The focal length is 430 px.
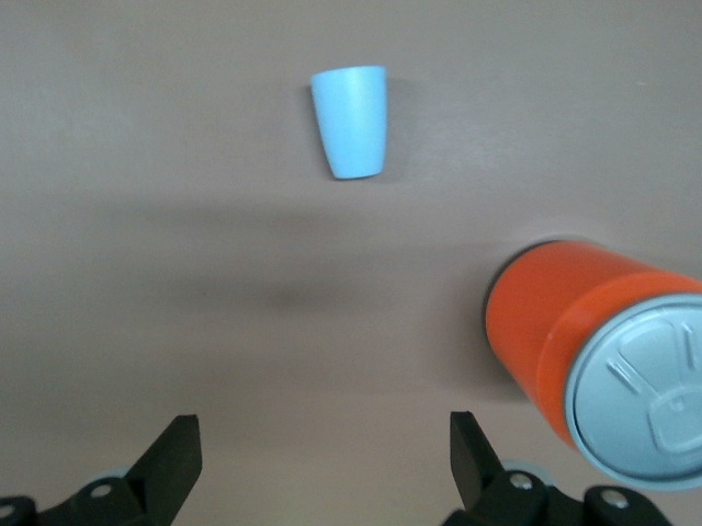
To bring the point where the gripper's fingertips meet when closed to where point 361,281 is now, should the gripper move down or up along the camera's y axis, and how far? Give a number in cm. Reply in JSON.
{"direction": "up", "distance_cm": 4.0}

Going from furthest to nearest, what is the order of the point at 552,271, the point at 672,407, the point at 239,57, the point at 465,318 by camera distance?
the point at 465,318, the point at 239,57, the point at 552,271, the point at 672,407

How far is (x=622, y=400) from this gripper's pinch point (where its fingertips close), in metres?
0.28

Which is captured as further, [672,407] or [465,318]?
[465,318]

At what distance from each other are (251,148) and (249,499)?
1.571 ft

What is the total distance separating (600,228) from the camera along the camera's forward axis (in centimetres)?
50.0

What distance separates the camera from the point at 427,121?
1.585ft

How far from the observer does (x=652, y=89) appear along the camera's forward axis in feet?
1.53

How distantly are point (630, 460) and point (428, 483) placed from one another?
0.995 feet

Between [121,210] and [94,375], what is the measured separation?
0.745 ft

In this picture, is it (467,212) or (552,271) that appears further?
(467,212)

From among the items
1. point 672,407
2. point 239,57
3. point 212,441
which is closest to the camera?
point 672,407

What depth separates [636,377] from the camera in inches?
12.79

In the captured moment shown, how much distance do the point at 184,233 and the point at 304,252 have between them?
0.15 metres

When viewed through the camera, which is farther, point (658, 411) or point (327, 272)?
point (327, 272)

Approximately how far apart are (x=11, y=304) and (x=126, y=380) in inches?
6.94

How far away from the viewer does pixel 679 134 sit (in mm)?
475

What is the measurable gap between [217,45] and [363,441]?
20.52 inches

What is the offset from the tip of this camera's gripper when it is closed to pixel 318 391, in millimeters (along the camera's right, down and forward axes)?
(-35, 107, 392)

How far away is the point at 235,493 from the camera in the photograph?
59.4 cm

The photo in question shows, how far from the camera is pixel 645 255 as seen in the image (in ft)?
1.65

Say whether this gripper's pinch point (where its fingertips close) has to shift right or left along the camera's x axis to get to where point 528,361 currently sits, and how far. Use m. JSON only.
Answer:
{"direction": "right", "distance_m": 0.172}

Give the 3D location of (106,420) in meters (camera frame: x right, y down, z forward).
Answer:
(-0.337, 0.213, 0.575)

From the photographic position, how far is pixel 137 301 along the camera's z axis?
0.54 meters

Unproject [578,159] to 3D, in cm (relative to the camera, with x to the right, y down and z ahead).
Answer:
(25.8, -12.1, 48.4)

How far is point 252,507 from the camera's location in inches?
23.53

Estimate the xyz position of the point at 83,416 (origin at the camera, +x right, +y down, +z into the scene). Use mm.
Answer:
(-369, 208, 575)
